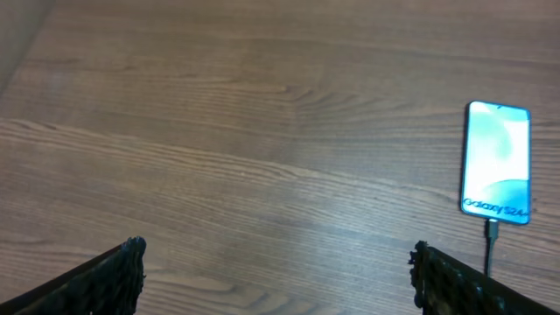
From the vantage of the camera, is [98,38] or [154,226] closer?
[154,226]

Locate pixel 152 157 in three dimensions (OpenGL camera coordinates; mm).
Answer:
(-185, 0, -409)

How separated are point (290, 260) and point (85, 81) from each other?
1.423 feet

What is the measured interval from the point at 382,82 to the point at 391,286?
0.28 m

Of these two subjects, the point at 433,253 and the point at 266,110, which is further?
the point at 266,110

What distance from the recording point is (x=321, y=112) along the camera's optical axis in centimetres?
40.8

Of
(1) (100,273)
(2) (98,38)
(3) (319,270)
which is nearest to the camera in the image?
(1) (100,273)

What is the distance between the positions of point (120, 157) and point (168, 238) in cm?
14.5

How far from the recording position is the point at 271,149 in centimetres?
39.6

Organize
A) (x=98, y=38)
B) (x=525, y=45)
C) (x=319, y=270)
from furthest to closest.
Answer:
1. (x=98, y=38)
2. (x=525, y=45)
3. (x=319, y=270)

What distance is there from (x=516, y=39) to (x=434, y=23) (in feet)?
0.39

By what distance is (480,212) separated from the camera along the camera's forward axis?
33.8 centimetres

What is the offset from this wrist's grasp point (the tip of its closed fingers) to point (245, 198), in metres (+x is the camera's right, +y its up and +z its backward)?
(-0.046, -0.019, -0.282)

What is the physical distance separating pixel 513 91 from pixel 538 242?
20.4 cm

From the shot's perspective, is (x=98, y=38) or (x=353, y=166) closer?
(x=353, y=166)

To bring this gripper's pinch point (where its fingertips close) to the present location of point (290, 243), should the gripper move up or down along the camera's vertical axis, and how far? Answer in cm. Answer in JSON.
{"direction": "down", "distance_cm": 7.3}

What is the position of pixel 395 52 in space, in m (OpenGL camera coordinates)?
(0.175, 0.160, -0.431)

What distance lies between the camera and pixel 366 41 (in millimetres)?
442

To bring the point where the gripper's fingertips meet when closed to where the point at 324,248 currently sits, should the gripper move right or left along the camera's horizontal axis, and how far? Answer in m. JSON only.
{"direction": "right", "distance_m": 0.054}

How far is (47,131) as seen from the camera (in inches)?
17.32

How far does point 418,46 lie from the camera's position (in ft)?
1.41

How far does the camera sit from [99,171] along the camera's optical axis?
0.41 metres

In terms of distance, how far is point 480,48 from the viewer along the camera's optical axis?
0.42 m

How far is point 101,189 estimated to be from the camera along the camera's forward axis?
0.40 meters

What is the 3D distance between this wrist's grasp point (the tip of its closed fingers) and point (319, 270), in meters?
0.27

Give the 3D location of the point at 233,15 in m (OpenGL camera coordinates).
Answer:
(-0.082, 0.244, -0.484)

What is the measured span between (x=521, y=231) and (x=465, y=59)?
0.813 feet
